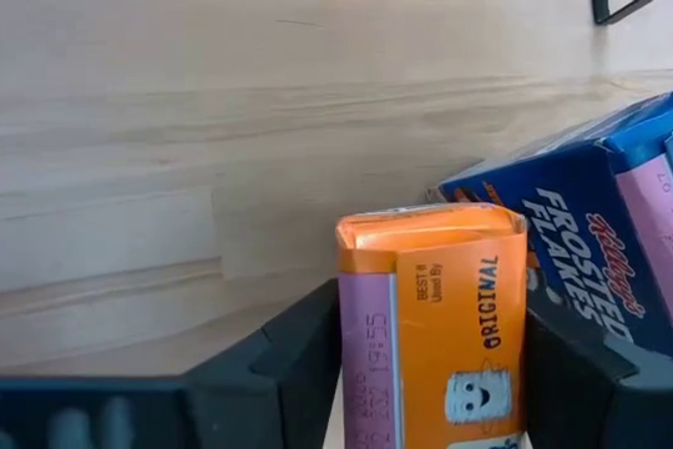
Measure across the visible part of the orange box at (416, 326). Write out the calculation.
True size: about 3.7 cm
Edge pixels: (342, 326), (524, 326)
Size in pixels = 524 - 342 = 182 px
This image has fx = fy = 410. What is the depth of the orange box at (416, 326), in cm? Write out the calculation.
Distance from the camera = focal length * true size / size in pixels = 410 * 3.7 / 182 = 8.3 cm
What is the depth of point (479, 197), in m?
0.163
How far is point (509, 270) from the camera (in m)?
0.080
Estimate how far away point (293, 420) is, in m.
0.064
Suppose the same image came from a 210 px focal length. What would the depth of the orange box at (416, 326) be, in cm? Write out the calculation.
Distance from the camera = focal length * true size / size in pixels = 210 * 3.7 / 182 = 4.3 cm
